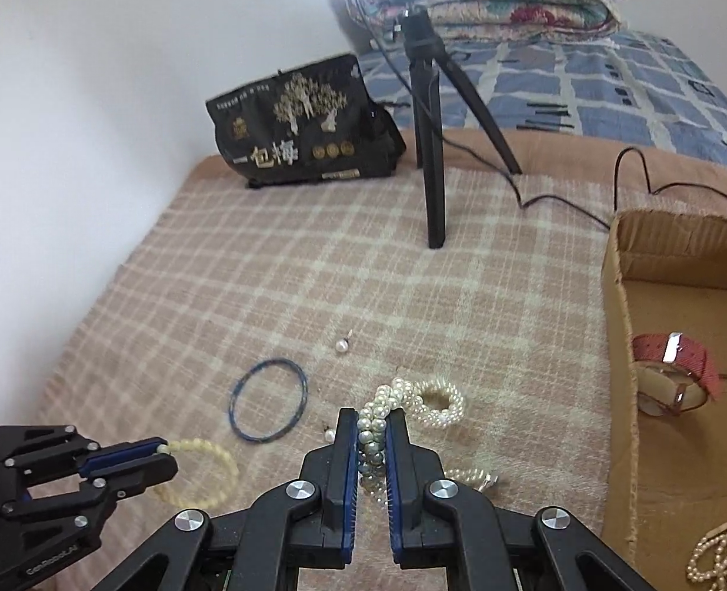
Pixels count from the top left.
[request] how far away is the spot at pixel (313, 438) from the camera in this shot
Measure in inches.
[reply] 8.8 inches
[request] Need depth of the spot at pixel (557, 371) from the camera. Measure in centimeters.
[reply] 20.0 centimeters
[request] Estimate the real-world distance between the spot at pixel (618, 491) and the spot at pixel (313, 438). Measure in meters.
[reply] 0.186 meters
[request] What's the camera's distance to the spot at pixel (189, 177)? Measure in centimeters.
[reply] 58.2 centimeters
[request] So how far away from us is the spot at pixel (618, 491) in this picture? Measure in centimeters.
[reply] 11.9 centimeters
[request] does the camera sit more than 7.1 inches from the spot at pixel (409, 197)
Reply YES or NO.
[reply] YES
